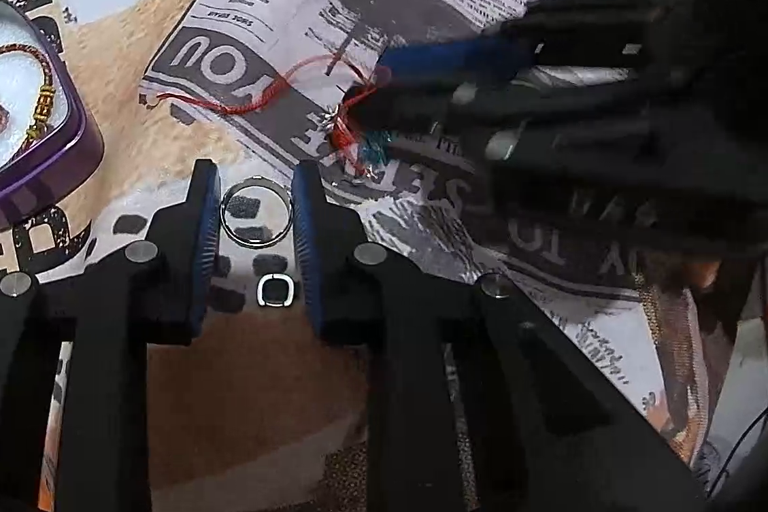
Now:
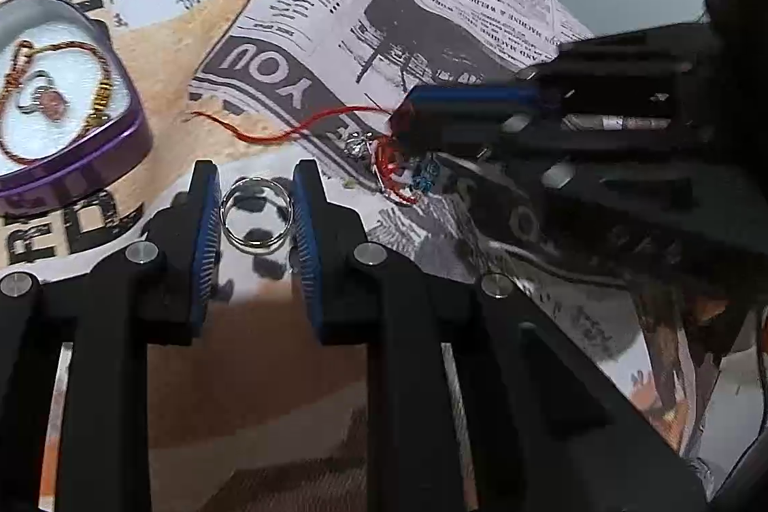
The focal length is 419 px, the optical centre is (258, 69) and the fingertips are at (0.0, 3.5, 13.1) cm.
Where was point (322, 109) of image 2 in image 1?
[286, 110]
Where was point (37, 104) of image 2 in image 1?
out of view
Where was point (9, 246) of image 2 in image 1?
out of view
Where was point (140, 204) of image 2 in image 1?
[89, 221]
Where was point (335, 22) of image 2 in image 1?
[300, 5]
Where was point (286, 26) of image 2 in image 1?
[243, 14]
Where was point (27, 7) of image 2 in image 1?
out of view
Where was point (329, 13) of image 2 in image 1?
out of view
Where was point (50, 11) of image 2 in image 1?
out of view
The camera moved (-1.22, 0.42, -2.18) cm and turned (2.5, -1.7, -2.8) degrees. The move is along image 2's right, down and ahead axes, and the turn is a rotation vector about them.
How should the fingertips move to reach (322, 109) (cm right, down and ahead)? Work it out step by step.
Match in image 1: (286, 110)
Lens distortion: small
With the camera's turn undone = (286, 110) rotated by (-2.5, 1.7, 2.8) degrees = (296, 130)
Disparity in x = 296 - 322 = -26 px
Pixels from centre = 296 - 258 = 38 px
Depth = (focal length * move right - pixels from centre * move ahead) / disparity = (419 * (-1.22) - 38 * (-2.18)) / (-26) = (-511.18 - (-82.84)) / (-26) = -428.34 / (-26) = 16.5 cm
Right of the camera = (x - centre x) * depth / focal length = (322 - 258) * 16.5 / 419 = 2.5 cm
Down from the camera = (y - centre y) * depth / focal length = (109 - 69) * 16.5 / 419 = 1.6 cm
Offset = (right, down, depth) - fingertips = (2.5, 1.6, 16.5) - (0.0, 3.5, 13.1) = (2.5, -1.9, 3.4) cm
Between the fingers? no
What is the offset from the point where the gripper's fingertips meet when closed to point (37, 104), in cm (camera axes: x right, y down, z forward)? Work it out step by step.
Match in image 1: out of view, so can't triangulate
Depth ≈ 15.9 cm
Right of the camera ≈ -9.3 cm
Down from the camera ≈ 1.5 cm
Offset = (right, down, depth) - fingertips = (-9.3, 1.5, 15.9) - (0.0, 3.5, 13.1) = (-9.3, -2.0, 2.8) cm
Between the fingers? no
